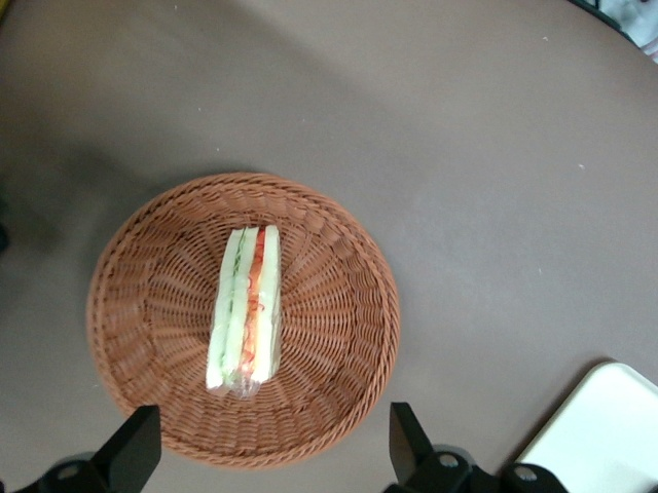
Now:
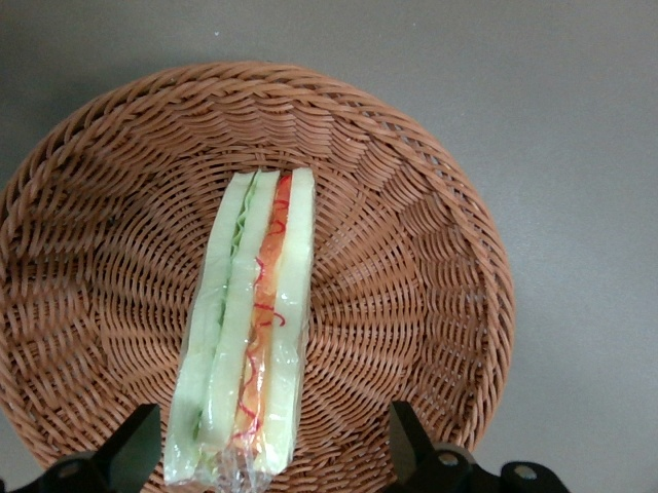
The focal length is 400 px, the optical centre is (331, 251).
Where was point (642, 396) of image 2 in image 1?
[503, 353]
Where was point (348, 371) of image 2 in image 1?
[309, 346]
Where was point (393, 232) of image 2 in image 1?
[329, 258]
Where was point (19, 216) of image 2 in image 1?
[113, 262]
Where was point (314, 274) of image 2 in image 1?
[283, 286]
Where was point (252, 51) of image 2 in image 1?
[239, 157]
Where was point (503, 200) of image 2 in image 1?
[397, 234]
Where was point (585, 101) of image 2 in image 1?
[438, 172]
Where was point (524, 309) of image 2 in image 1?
[420, 301]
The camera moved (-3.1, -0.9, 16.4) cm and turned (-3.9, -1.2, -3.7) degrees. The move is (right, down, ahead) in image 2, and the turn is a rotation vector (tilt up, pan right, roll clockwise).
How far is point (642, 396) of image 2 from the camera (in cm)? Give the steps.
Match in image 1: (503, 353)
Lens distortion: small
Corrected for the turn = (503, 353) rotated by (3.9, 1.2, 3.7) degrees = (504, 336)
Disparity in x = 504 - 642 = -138 px
Pixels from centre = 504 - 331 = 173 px
Depth = (focal length * move right - pixels from centre * move ahead) / disparity = (400 * (-3.1) - 173 * 16.4) / (-138) = (-1240 - 2837.2) / (-138) = -4077.2 / (-138) = 29.5 cm
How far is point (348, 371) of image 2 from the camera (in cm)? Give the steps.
Match in image 1: (309, 346)
Lens distortion: small
Corrected for the turn = (309, 346) rotated by (3.9, 1.2, 3.7) degrees = (313, 316)
Disparity in y = 316 - 371 = -55 px
Pixels from centre = 316 - 251 = 65 px
Depth = (focal length * move down - pixels from centre * move ahead) / disparity = (400 * (-0.9) - 65 * 16.4) / (-55) = (-360 - 1066) / (-55) = -1426 / (-55) = 25.9 cm
